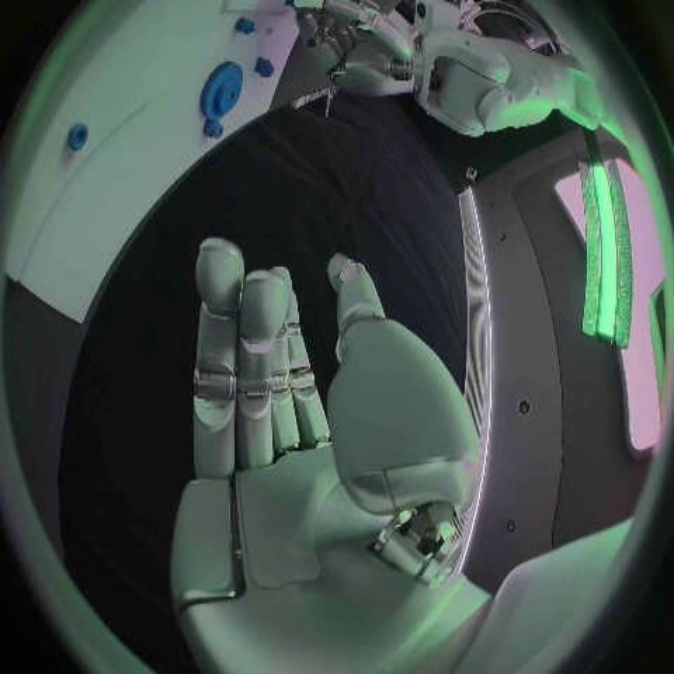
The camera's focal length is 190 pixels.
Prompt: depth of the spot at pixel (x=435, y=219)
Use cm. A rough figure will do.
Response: 146

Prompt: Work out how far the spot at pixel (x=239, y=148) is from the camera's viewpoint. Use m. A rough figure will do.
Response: 0.56

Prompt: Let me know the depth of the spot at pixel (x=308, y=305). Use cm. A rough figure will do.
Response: 68

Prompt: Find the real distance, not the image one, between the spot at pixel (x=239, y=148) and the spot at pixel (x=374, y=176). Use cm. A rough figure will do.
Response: 80

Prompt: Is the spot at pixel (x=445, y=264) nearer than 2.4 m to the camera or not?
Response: Yes.

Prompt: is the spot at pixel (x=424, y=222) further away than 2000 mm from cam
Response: No.

